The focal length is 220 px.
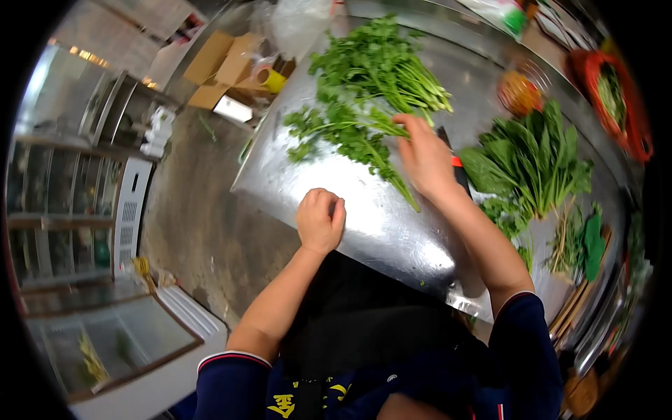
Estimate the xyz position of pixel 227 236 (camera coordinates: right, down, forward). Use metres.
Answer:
(-0.669, 0.164, 1.288)

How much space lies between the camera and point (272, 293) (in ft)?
1.022

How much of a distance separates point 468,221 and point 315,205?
24.4 cm

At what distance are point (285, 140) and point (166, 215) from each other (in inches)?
67.32

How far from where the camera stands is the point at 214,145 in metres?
1.369

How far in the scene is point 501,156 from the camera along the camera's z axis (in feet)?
0.961

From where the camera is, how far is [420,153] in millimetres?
257

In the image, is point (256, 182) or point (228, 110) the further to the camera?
point (228, 110)

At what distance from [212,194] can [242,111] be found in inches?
25.27

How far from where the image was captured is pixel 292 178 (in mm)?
433

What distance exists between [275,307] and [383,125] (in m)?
0.322

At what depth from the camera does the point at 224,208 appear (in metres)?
1.292

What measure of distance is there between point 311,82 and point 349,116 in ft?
0.679

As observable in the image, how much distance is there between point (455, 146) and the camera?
35.7 cm

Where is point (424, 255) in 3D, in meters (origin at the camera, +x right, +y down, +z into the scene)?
(0.172, 0.081, 0.363)

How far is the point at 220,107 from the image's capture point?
101.5 centimetres

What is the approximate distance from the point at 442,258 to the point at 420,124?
0.792 feet

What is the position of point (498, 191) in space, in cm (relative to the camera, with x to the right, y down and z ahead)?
(33.5, -3.9, 33.3)

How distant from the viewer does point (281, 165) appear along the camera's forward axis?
446 millimetres
